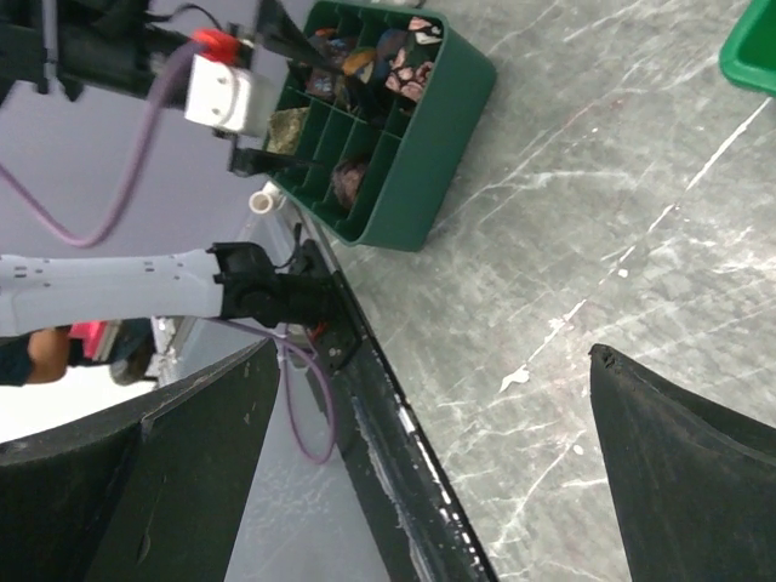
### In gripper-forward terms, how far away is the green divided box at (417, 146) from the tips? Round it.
35 centimeters

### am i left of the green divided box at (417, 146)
nope

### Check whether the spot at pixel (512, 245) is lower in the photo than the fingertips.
nope

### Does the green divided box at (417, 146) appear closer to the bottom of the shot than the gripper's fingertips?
nope

